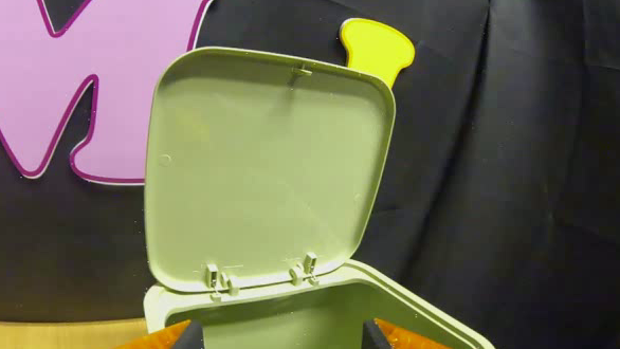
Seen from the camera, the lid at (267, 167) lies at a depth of 231 mm.
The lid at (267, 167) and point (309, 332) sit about 222 mm from each other.
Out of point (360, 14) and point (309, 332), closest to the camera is point (309, 332).
